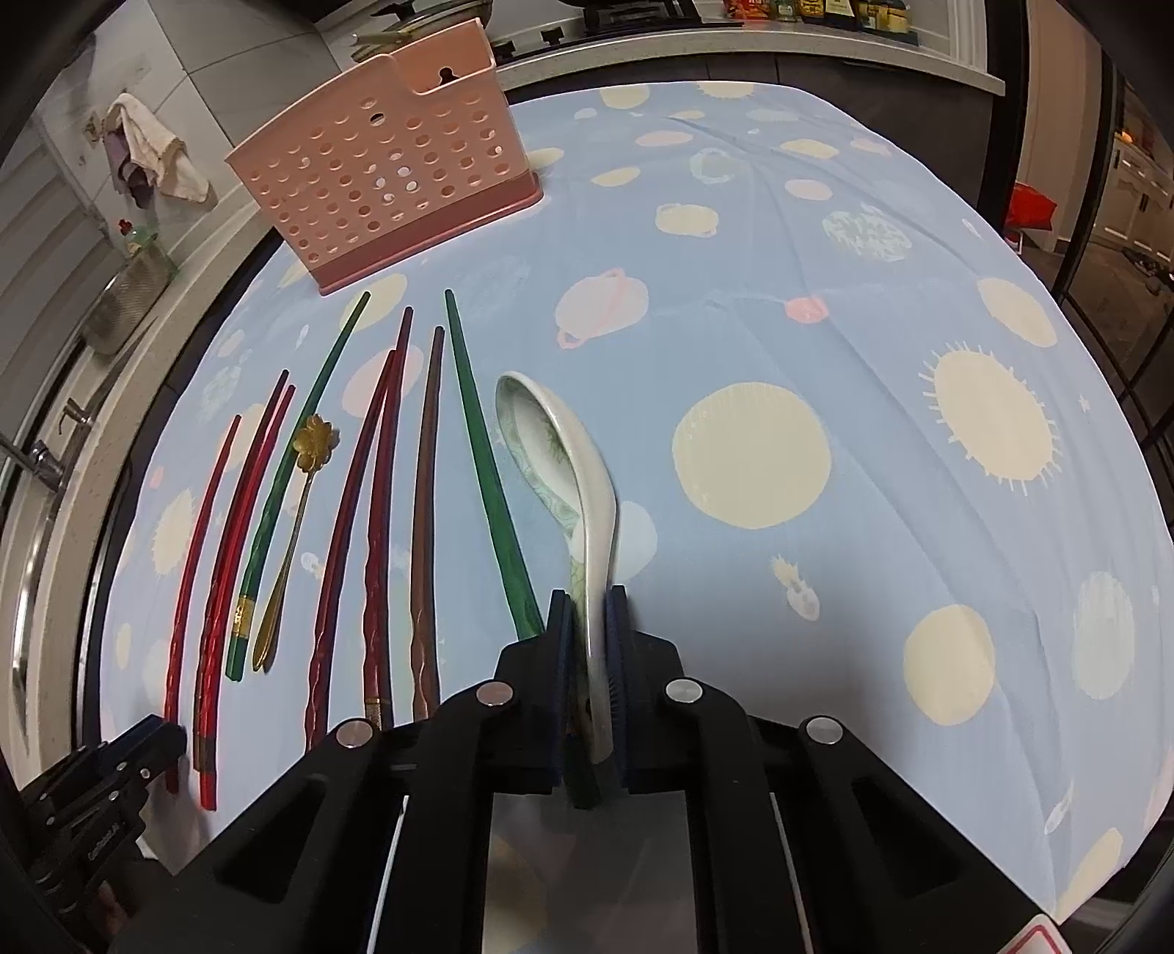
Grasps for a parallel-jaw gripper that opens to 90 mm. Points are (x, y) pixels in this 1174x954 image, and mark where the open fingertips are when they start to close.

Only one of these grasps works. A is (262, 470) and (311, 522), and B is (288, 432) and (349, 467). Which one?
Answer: B

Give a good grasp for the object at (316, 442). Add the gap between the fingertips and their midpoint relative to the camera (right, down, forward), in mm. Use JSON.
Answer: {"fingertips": [[290, 437], [349, 452]], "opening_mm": 56, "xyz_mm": [-130, -24, 188]}

